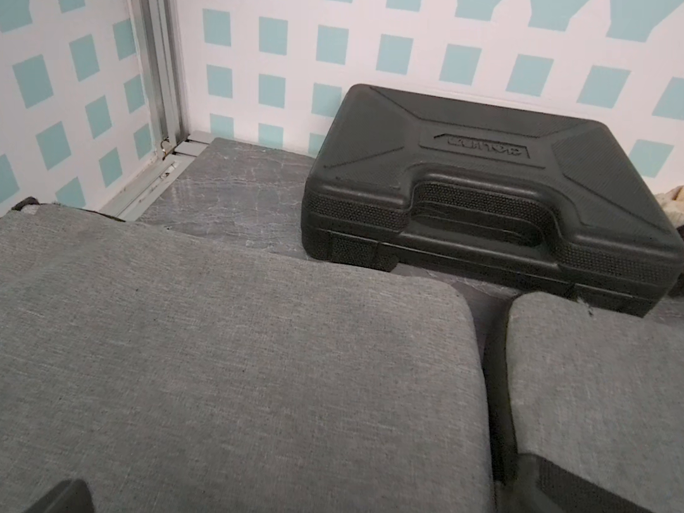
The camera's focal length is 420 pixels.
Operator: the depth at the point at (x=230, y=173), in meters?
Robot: 0.407 m from the camera.
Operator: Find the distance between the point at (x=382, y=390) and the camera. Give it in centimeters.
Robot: It's about 19.9 cm away.
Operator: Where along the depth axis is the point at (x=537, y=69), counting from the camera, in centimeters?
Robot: Roughly 42.1 cm from the viewpoint.
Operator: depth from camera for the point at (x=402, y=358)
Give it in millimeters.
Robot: I'd estimate 215 mm.
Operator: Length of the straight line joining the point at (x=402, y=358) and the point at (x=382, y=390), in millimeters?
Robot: I get 22 mm.
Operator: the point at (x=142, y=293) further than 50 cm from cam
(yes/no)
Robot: No.
